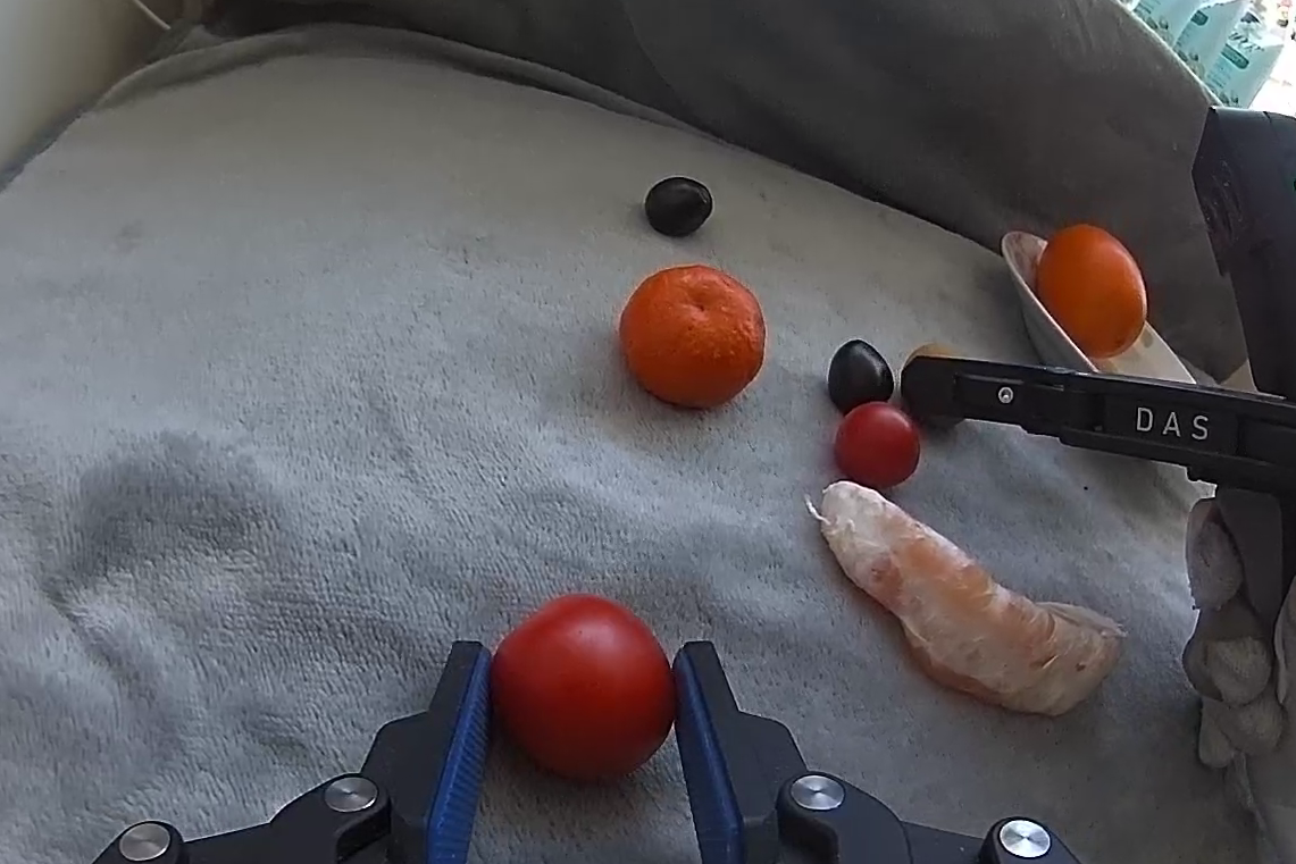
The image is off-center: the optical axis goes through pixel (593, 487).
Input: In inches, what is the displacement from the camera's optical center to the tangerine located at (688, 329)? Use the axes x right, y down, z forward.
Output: [1.1, -1.6, 7.0]
